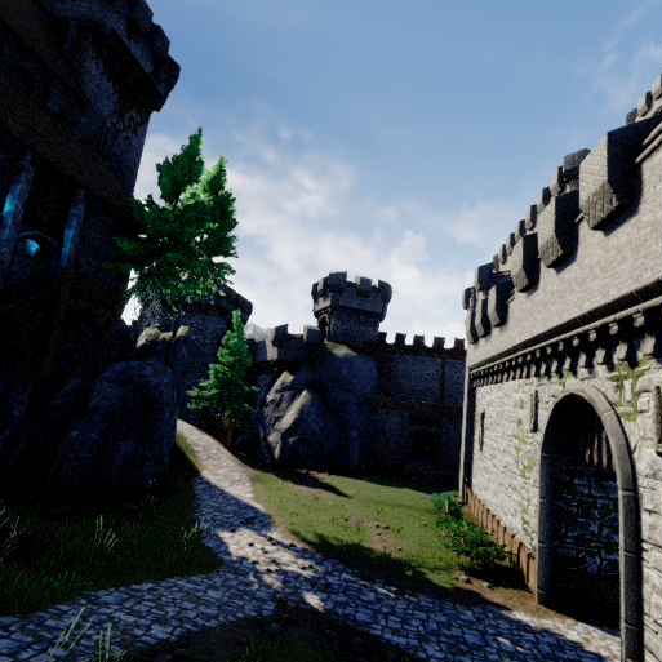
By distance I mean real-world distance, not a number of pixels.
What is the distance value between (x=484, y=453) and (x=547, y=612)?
10365 millimetres

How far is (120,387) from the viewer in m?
17.7

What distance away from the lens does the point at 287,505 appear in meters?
21.0

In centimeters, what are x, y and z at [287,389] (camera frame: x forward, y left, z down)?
(3597, 383, 501)

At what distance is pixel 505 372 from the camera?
63.4ft

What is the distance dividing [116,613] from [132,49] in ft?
98.9

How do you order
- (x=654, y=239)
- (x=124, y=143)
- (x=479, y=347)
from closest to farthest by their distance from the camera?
(x=654, y=239), (x=479, y=347), (x=124, y=143)

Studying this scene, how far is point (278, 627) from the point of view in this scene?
944 centimetres

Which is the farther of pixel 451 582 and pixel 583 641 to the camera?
pixel 451 582

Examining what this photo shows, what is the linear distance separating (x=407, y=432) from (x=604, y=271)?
2618cm

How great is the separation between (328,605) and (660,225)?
12000mm

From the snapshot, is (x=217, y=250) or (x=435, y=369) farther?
(x=435, y=369)

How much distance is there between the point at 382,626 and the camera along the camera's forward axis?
10748 mm

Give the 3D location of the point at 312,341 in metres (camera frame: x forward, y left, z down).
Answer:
(38.25, 1.69, 0.92)

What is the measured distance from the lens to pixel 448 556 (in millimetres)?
16380

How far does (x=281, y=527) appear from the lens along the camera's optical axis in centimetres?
1752

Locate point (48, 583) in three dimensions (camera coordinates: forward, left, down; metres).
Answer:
(9.59, 6.48, 5.79)

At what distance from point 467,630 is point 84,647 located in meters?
9.06

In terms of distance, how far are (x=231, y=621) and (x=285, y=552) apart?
550 centimetres

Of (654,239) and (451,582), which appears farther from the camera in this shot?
(451,582)

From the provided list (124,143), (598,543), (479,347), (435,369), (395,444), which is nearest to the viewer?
(598,543)

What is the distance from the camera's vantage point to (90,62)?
23.2m

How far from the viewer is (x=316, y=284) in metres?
44.9
